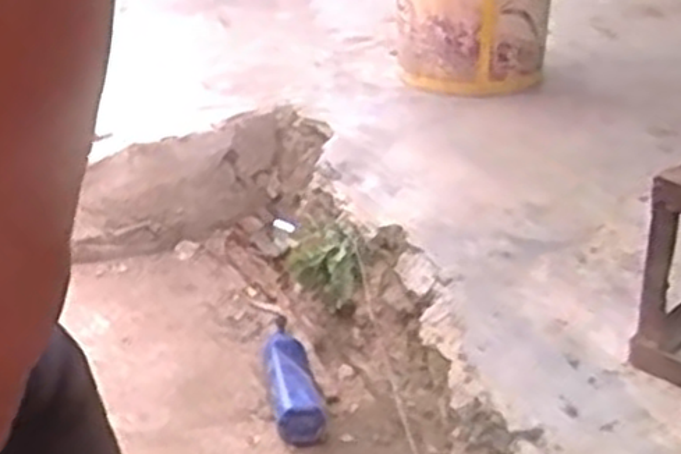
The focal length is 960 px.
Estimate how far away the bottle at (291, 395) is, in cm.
127.6
